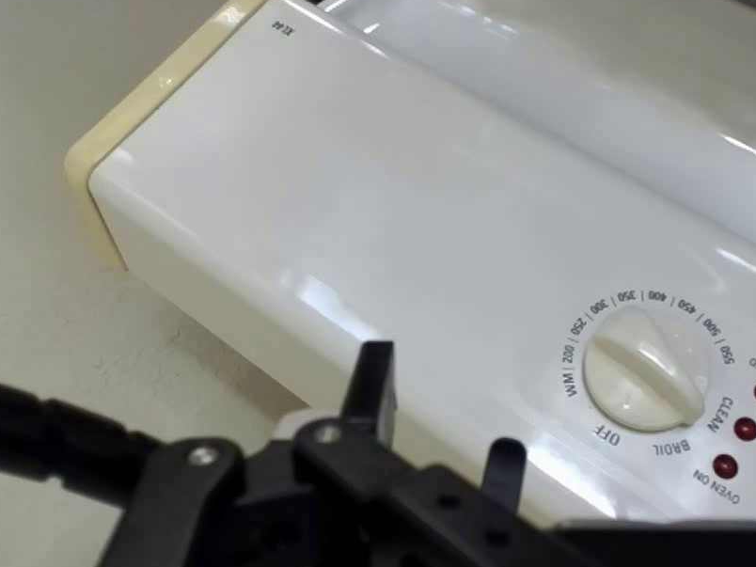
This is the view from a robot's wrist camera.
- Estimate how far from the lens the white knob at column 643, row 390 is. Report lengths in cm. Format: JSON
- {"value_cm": 27.2}
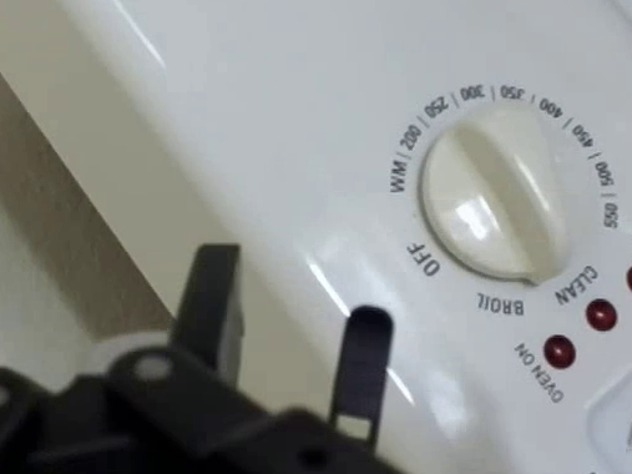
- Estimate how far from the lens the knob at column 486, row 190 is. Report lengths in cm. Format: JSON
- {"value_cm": 26.1}
